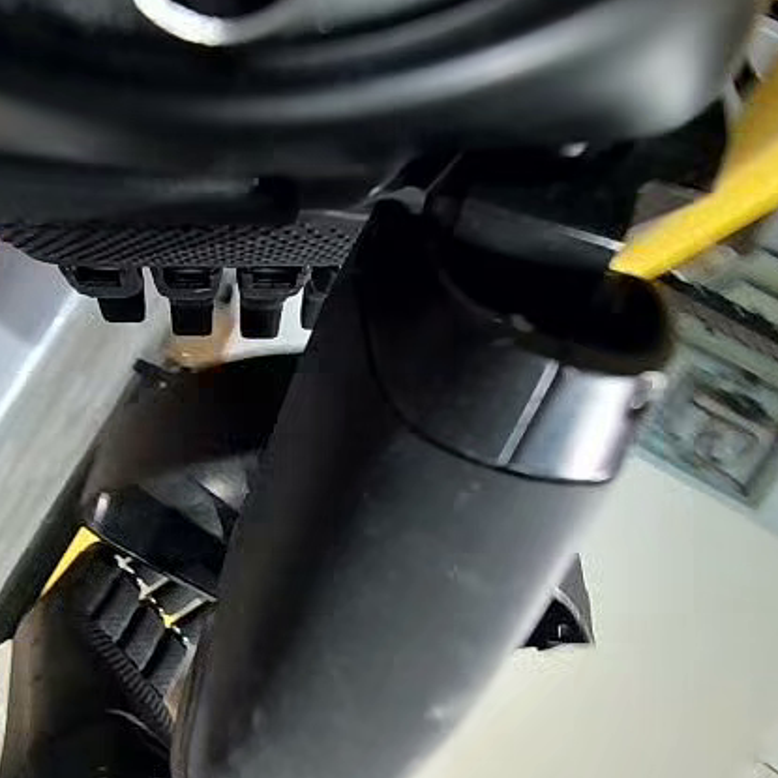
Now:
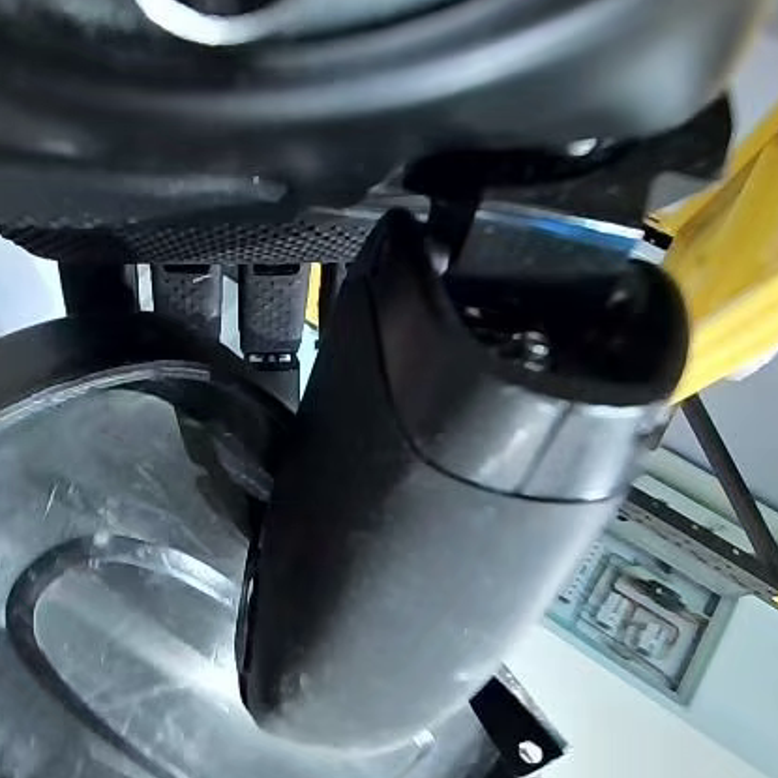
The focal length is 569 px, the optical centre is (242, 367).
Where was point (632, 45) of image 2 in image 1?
on the gripper
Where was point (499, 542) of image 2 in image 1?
on the gripper
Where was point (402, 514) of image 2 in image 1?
on the gripper
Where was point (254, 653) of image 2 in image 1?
on the gripper
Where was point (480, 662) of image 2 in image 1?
on the gripper
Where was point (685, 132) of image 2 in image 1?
on the gripper
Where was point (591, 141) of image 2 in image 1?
on the gripper
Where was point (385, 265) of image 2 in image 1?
on the gripper
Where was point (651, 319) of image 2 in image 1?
on the gripper
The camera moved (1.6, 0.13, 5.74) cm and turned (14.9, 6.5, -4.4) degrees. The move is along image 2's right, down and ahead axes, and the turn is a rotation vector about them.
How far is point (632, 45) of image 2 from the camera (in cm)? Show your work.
Match in image 1: it moves with the camera, so can't triangulate
Depth by eye: about 4.2 cm
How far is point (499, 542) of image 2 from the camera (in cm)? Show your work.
Match in image 1: it moves with the camera, so can't triangulate
Depth by eye: about 6.2 cm
